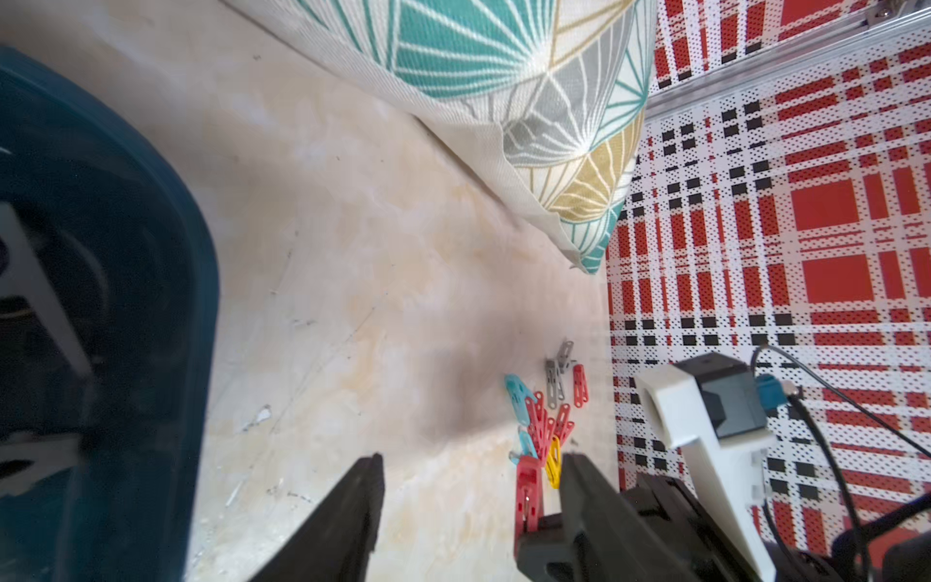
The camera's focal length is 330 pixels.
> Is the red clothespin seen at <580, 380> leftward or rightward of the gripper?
right
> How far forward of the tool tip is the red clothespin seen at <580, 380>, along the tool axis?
30.8 centimetres
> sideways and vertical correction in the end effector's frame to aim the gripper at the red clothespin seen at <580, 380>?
right by 16.1 centimetres; down by 24.3 centimetres
